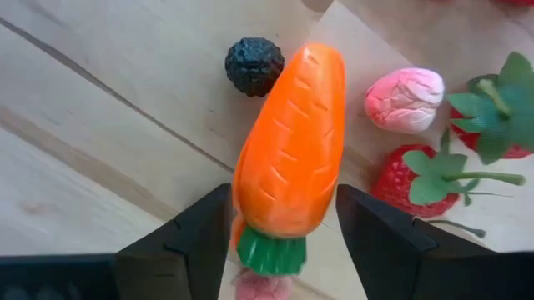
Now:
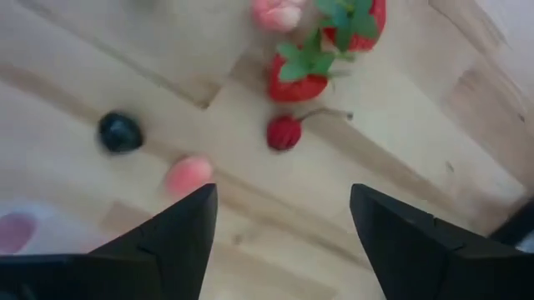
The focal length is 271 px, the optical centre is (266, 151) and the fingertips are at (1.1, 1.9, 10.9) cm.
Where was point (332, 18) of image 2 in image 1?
[473, 119]
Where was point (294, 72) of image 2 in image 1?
[428, 194]
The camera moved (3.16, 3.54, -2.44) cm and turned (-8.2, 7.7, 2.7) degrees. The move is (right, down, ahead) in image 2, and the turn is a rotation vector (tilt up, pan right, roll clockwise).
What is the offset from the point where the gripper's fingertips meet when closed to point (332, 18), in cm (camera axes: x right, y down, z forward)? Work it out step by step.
In image 1: (473, 119)
Lens distortion: small
Corrected for the turn = (473, 119) rotated by (8.2, -7.7, -2.7) degrees = (423, 75)
Shift in x = 423 - 332 = 91 px
Pixels from centre = 423 - 266 = 157 px
Depth = (focal length * move right - pixels from centre * move ahead) / shift = (271 * 3.16 - 157 * (-2.44)) / 91 = (856.36 - (-383.08)) / 91 = 1239.44 / 91 = 13.6 cm
Right of the camera = (x - centre x) * depth / focal length = (332 - 266) * 13.6 / 271 = 3.3 cm
Down from the camera = (y - centre y) * depth / focal length = (18 - 151) * 13.6 / 271 = -6.7 cm
From the fingertips = (right, down, depth) - fingertips = (3.3, -6.7, 13.6) - (1.1, 1.9, 10.9) = (2.2, -8.6, 2.7) cm
Between the fingers? no
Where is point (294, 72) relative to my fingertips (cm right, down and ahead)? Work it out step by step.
In image 1: (428, 194)
Lens distortion: small
Corrected for the turn = (428, 194) rotated by (8.2, -7.7, -2.7) degrees = (381, 147)
Shift in x = 381 - 294 = 87 px
Pixels from centre = 381 - 266 = 115 px
Depth = (focal length * move right - pixels from centre * move ahead) / shift = (271 * 3.16 - 115 * (-2.44)) / 87 = (856.36 - (-280.6)) / 87 = 1136.96 / 87 = 13.1 cm
Right of the camera = (x - centre x) * depth / focal length = (294 - 266) * 13.1 / 271 = 1.4 cm
Down from the camera = (y - centre y) * depth / focal length = (72 - 151) * 13.1 / 271 = -3.8 cm
From the fingertips = (right, down, depth) - fingertips = (1.4, -3.8, 13.1) - (1.1, 1.9, 10.9) = (0.3, -5.7, 2.2) cm
Between the fingers? no
